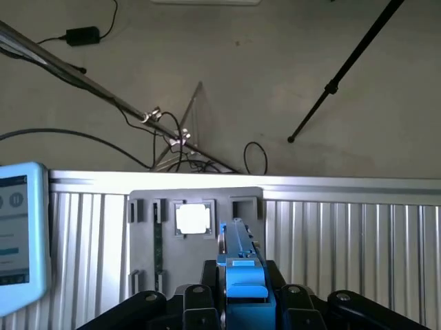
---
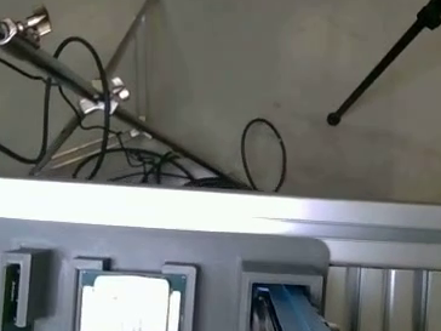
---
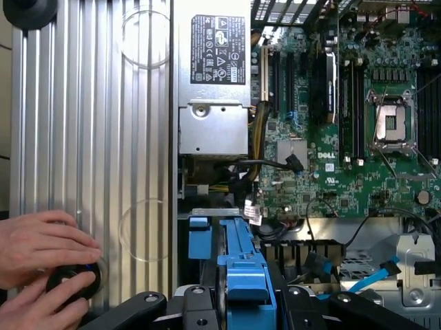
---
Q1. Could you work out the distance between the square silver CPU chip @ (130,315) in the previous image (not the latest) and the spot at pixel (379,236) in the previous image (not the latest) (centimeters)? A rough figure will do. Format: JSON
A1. {"estimate_cm": 14}

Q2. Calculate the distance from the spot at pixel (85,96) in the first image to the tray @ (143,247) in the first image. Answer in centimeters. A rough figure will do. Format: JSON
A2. {"estimate_cm": 121}

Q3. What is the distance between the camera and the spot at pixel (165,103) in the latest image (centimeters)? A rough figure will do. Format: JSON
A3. {"estimate_cm": 42}

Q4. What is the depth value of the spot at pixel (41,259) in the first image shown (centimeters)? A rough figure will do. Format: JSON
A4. {"estimate_cm": 40}

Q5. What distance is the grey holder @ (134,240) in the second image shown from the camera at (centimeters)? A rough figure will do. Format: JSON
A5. {"estimate_cm": 26}

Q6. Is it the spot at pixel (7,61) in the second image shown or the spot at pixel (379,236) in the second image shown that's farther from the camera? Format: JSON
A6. {"estimate": "spot at pixel (7,61) in the second image shown"}

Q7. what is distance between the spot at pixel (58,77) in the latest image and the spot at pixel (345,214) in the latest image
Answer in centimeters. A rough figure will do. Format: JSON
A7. {"estimate_cm": 49}

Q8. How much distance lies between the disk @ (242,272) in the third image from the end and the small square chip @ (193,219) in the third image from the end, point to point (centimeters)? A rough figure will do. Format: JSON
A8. {"estimate_cm": 30}

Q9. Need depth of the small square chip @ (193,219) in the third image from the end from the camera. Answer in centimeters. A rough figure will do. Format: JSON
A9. {"estimate_cm": 40}

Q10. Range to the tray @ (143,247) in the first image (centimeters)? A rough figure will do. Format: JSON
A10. {"estimate_cm": 42}

